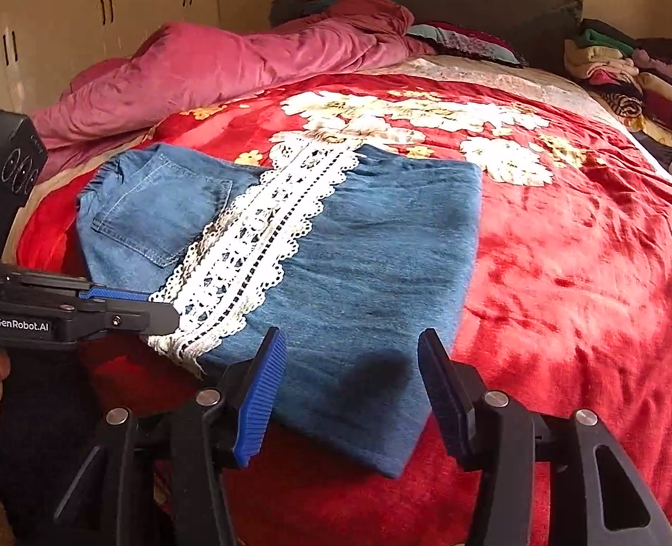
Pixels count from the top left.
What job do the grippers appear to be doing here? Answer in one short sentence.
They appear to be folding or arranging a garment.
For this photo, is point <395, 409> or the red flowered blanket at pixel <590, 278> closer to the camera?
Point <395, 409>.
does the denim pants at pixel <301, 247> exceed 0.15 meters in distance from the camera
Yep.
Which sits in front relative to the camera, the pink quilt at pixel <229, 64> or point <317, 292>?
Point <317, 292>.
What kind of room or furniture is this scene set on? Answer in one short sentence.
The scene is set on a bed in what looks like a bedroom.
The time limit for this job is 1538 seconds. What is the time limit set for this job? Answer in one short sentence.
The time limit is 1538 seconds.
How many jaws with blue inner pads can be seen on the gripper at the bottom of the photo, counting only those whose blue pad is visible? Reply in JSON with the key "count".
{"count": 1}
